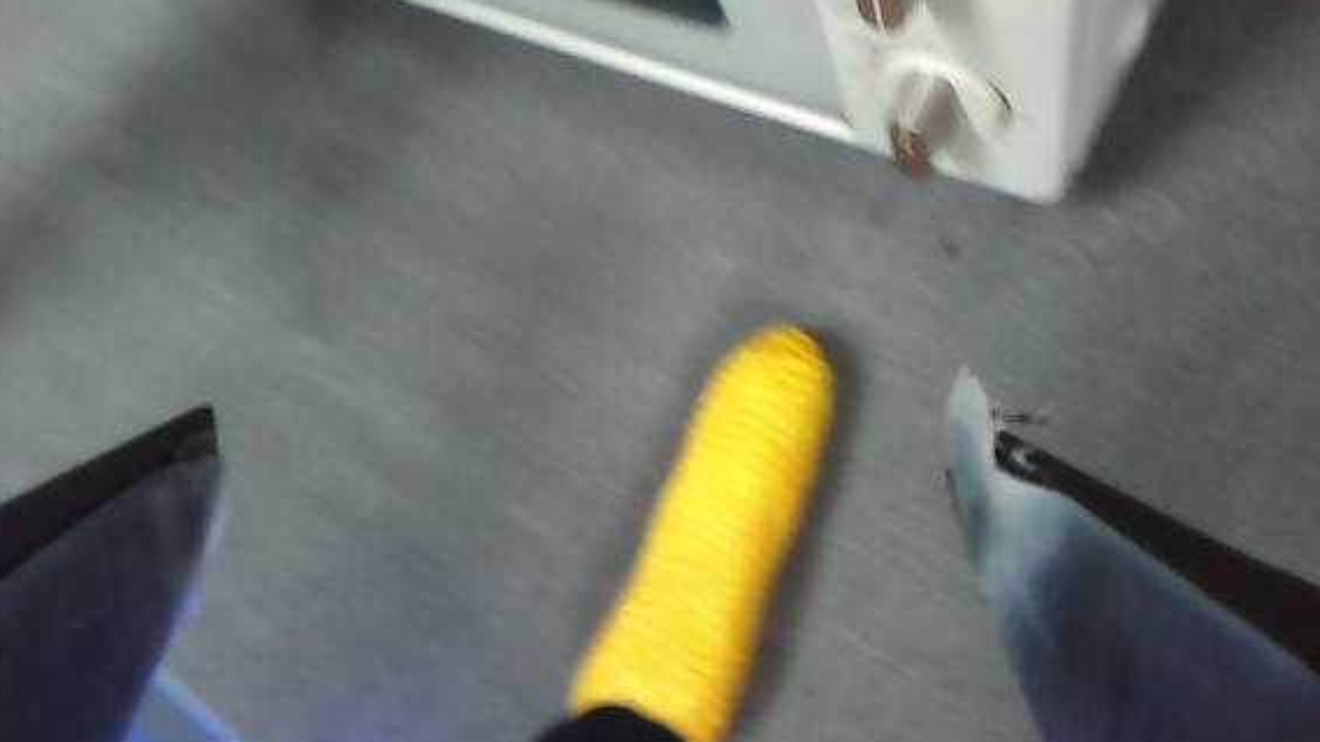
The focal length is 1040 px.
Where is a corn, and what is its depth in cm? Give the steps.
Location: (729, 529)
Edge pixels: (646, 715), (795, 325)
Apparent size = √((795 - 646)² + (715 - 325)²) = 417 px
Real size ≈ 12.2 cm
Distance = focal length · real size / apparent size = 1040 · 12.2 / 417 = 30.4 cm
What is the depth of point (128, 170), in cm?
46.7
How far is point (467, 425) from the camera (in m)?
0.37
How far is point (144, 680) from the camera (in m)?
0.11
